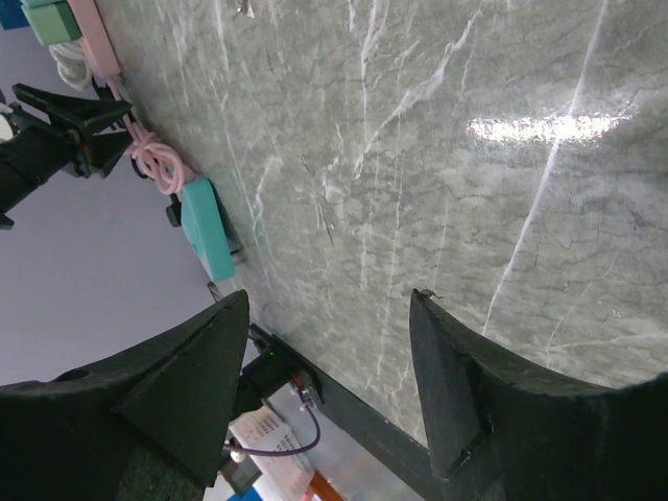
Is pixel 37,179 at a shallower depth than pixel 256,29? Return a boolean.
False
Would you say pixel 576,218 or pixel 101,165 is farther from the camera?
pixel 101,165
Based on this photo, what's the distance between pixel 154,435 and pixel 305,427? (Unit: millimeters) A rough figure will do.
857
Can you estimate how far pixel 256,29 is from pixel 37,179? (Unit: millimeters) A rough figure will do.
371
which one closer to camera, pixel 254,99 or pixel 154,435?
pixel 154,435
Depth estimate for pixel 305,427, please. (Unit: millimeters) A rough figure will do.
861
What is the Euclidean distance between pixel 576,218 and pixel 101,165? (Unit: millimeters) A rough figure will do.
573
